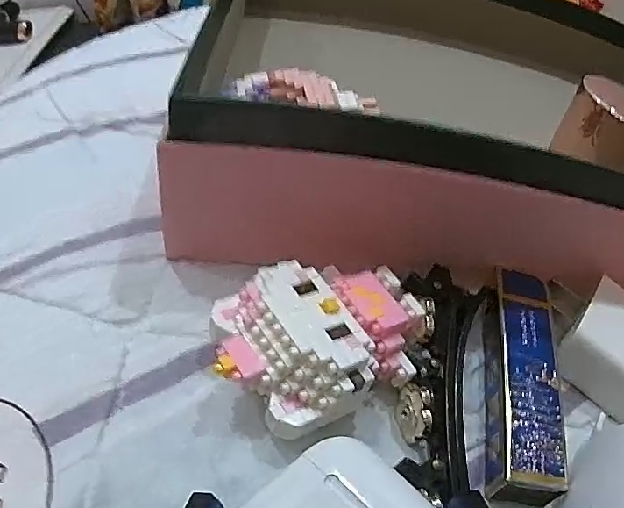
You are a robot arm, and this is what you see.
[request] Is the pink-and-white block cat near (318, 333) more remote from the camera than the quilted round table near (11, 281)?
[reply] no
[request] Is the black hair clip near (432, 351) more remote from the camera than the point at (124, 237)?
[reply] no
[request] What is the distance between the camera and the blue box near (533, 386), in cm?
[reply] 14.6
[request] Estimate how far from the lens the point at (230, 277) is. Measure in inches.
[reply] 6.9
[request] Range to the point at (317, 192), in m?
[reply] 0.161
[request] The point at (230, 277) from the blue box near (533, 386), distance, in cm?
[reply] 10.1
